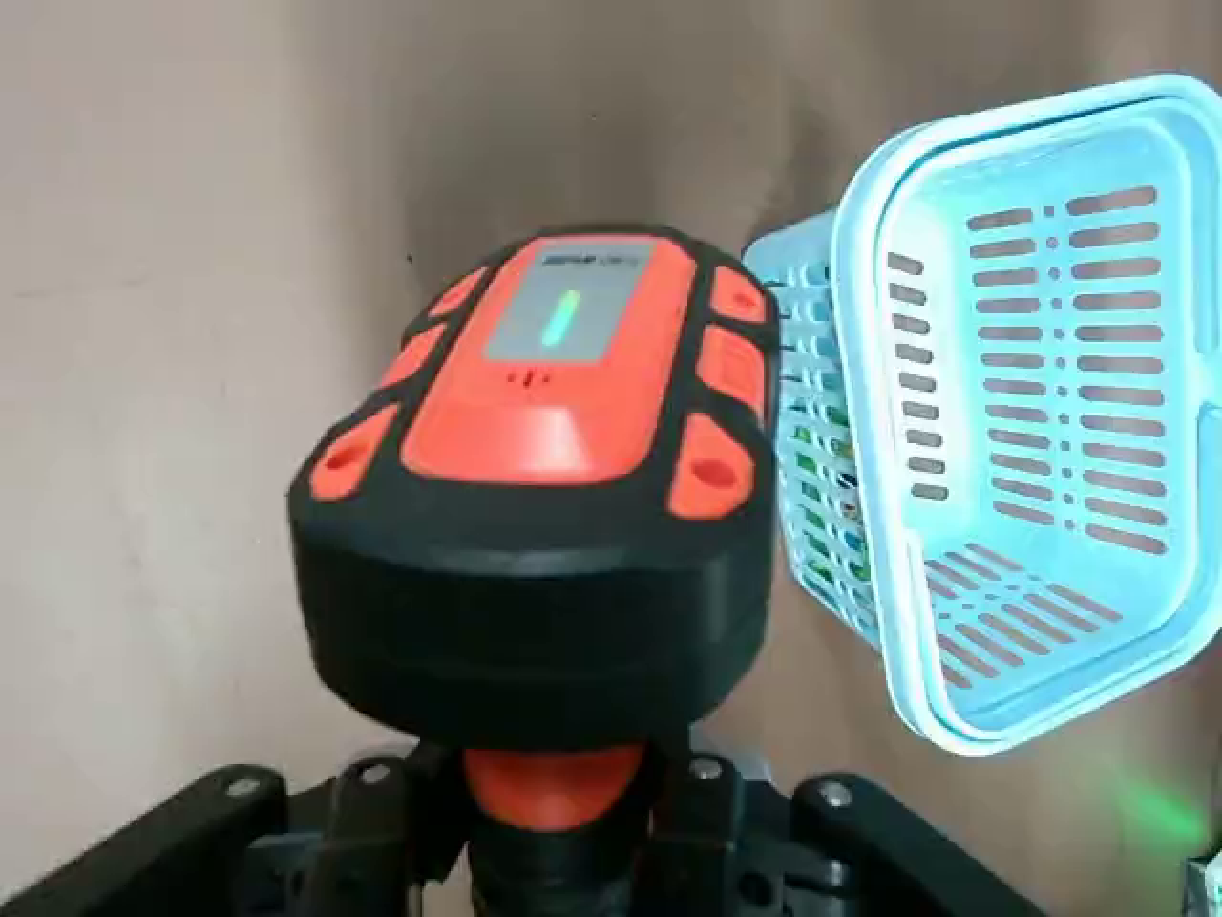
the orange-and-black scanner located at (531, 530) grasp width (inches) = 2.3
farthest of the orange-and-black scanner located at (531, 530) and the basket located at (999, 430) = basket
